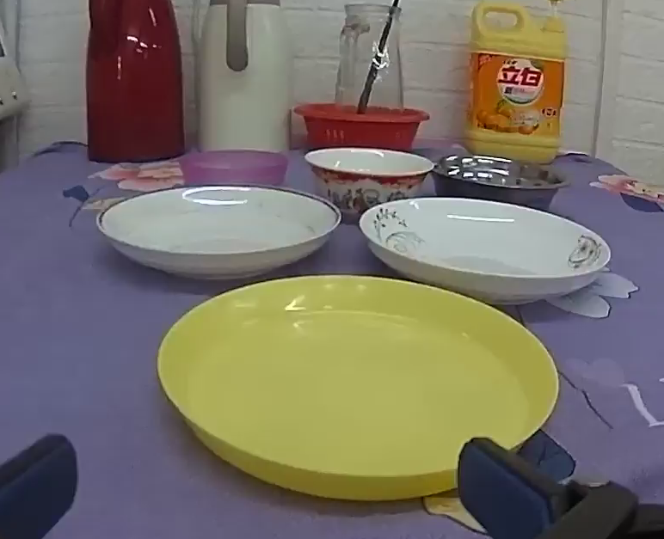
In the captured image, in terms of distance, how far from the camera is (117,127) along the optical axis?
2.582 feet

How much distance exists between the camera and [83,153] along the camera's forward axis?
2.733ft

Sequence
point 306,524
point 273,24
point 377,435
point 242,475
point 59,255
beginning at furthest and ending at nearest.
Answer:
point 273,24, point 59,255, point 377,435, point 242,475, point 306,524

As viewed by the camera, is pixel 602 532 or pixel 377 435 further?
pixel 377 435

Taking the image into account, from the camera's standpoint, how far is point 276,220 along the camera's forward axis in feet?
1.630

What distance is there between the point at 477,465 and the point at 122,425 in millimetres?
174

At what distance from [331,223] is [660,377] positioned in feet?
0.816

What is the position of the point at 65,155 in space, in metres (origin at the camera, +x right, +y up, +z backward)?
(-0.366, 0.161, -0.825)

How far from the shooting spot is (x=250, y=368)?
30.0cm

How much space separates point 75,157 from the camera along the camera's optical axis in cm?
81.0

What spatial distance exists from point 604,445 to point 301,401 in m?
0.136

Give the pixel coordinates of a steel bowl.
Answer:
(501, 180)

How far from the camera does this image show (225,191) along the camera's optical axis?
0.520 meters

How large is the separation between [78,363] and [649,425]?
0.277 meters

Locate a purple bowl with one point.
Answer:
(234, 168)

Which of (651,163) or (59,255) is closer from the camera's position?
(59,255)

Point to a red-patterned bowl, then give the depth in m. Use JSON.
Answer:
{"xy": [368, 181], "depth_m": 0.508}

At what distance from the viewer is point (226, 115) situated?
0.811m

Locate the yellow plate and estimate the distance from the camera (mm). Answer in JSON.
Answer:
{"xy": [357, 383], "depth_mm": 294}

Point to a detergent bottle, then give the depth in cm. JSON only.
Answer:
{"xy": [516, 82], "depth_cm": 86.5}

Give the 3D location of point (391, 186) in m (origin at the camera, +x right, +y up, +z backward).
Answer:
(0.048, 0.066, -0.513)

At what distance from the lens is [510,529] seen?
0.112 metres
